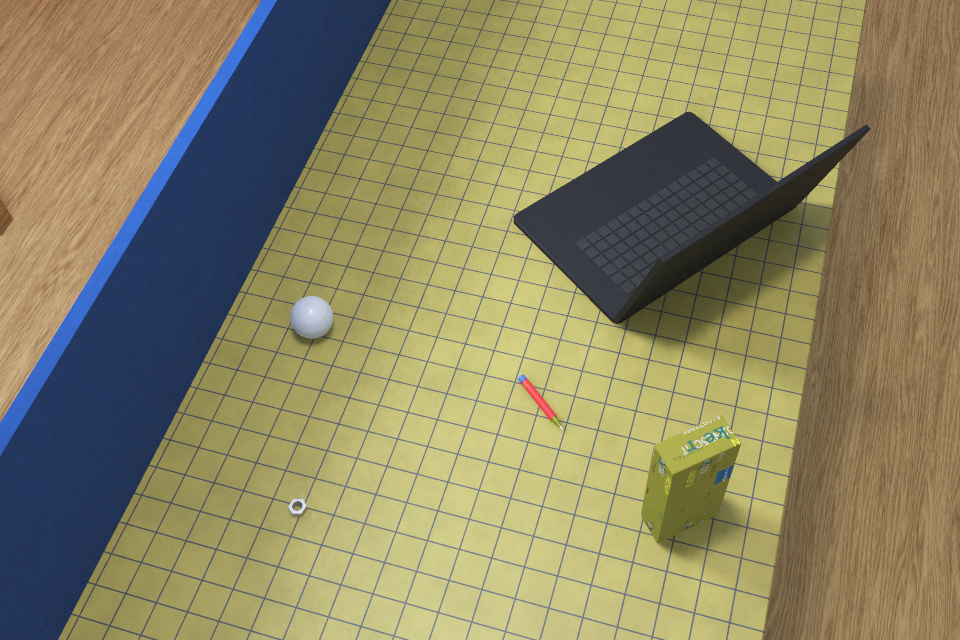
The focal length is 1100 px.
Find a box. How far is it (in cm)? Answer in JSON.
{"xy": [689, 478], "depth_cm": 118.6}
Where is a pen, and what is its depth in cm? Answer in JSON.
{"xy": [539, 400], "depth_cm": 141.1}
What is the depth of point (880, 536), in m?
2.081
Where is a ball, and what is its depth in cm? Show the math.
Pixel: (311, 317)
Opposite edges: (290, 317), (332, 317)
Apparent size = 332 - 290 = 42 px
True size ≈ 5.5 cm
Distance = focal length * true size / apparent size = 1100 * 5.5 / 42 = 144.0 cm
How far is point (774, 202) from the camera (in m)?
1.415
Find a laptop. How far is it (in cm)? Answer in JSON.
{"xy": [662, 212], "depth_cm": 157.5}
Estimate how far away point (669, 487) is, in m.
1.182
